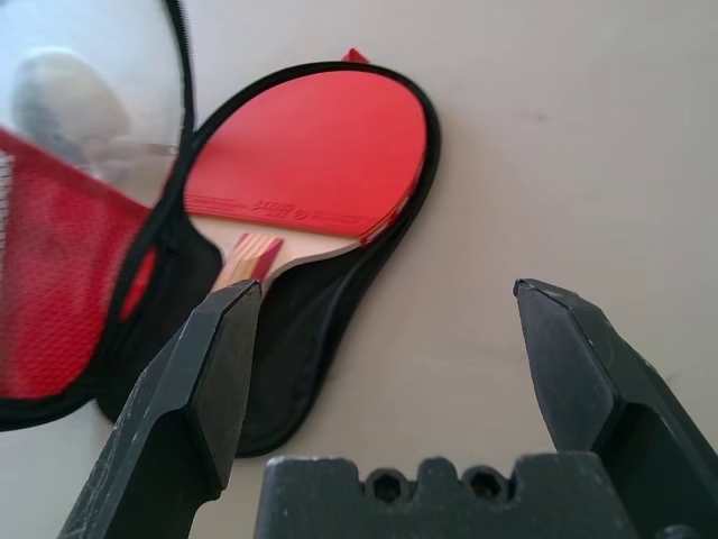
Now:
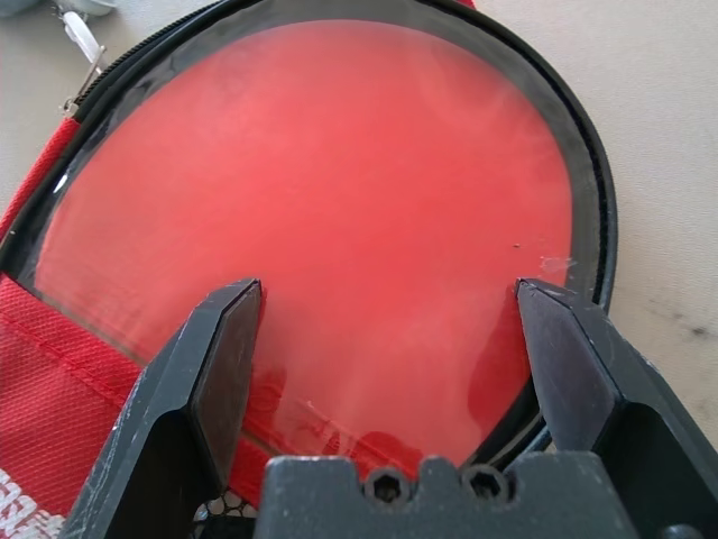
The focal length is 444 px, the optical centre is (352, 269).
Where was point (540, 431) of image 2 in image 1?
hidden
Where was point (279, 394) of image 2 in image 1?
hidden
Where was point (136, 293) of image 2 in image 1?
hidden
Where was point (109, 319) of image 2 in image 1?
hidden
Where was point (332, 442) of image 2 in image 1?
hidden
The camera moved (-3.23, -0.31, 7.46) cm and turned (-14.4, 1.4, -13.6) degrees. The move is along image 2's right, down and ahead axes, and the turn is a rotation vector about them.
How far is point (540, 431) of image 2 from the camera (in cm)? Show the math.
In image 1: hidden, so can't triangulate
Estimated depth ≈ 11.2 cm
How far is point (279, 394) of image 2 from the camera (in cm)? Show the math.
In image 1: hidden, so can't triangulate
Estimated depth ≈ 12.0 cm
